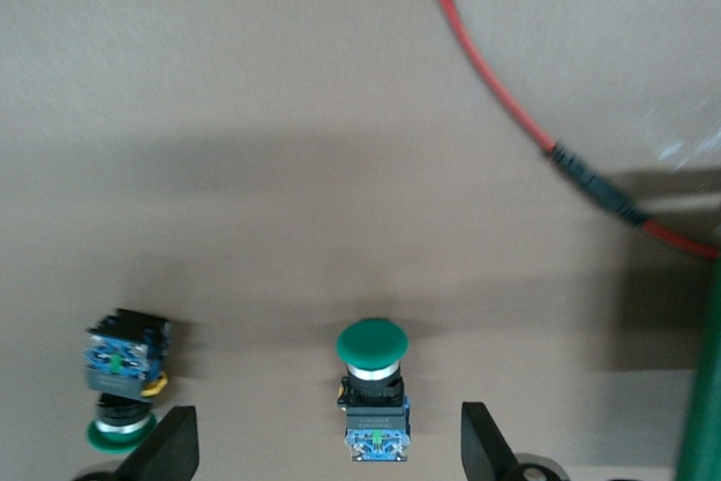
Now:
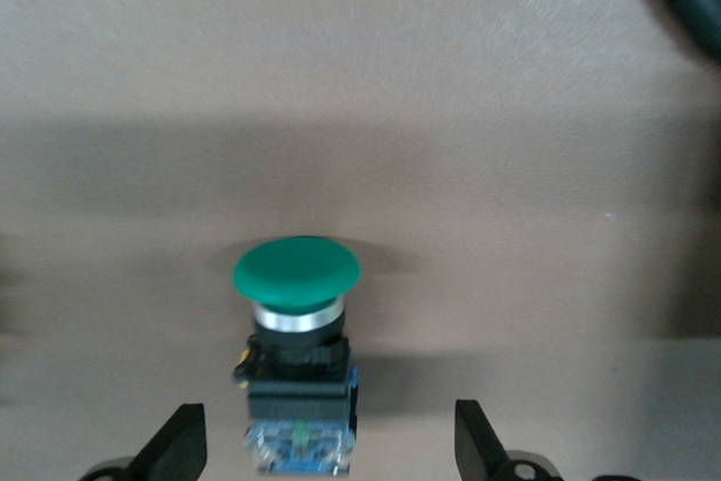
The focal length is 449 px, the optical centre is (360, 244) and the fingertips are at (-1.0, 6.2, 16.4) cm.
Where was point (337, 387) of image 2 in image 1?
[398, 409]
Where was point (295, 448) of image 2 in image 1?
[374, 445]
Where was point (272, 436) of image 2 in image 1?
[360, 438]
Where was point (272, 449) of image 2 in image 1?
[360, 446]
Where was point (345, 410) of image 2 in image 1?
[403, 422]
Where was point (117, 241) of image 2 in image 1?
[261, 325]
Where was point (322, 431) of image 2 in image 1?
[390, 435]
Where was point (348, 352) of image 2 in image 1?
[403, 388]
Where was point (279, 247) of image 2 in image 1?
[360, 329]
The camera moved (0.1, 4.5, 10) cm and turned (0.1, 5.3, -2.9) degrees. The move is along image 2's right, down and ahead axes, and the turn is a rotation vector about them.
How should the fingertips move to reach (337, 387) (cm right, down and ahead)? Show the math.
Match in image 1: (398, 409)
Lens distortion: small, but the shift is too small to rely on once the turn is undone
Estimated depth ≈ 14.2 cm
Right of the camera = (x - centre x) * depth / focal length = (337 - 360) * 14.2 / 449 = -0.7 cm
Down from the camera = (y - centre y) * depth / focal length = (387 - 244) * 14.2 / 449 = 4.5 cm
From the fingertips = (right, down, depth) - fingertips = (-0.7, 4.5, 14.2) - (-1.0, 6.2, 16.4) = (0.3, -1.7, -2.2) cm
Between the fingers? no
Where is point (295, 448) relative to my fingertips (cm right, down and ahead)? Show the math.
Match in image 1: (374, 445)
Lens distortion: small
Corrected for the turn = (374, 445) rotated by (-0.1, -5.3, 2.9) degrees = (322, 446)
Disparity in x = 322 - 295 = 27 px
Pixels from centre = 322 - 360 = -38 px
Depth = (focal length * move right - pixels from centre * move ahead) / disparity = (449 * 0.1 - (-38) * 10) / 27 = (44.9 - (-380)) / 27 = 424.9 / 27 = 15.7 cm
Right of the camera = (x - centre x) * depth / focal length = (295 - 360) * 15.7 / 449 = -2.3 cm
Down from the camera = (y - centre y) * depth / focal length = (448 - 244) * 15.7 / 449 = 7.1 cm
From the fingertips = (right, down, depth) - fingertips = (-2.3, 7.1, 15.7) - (-1.0, 6.2, 16.4) = (-1.3, 0.9, -0.7) cm
Between the fingers? yes
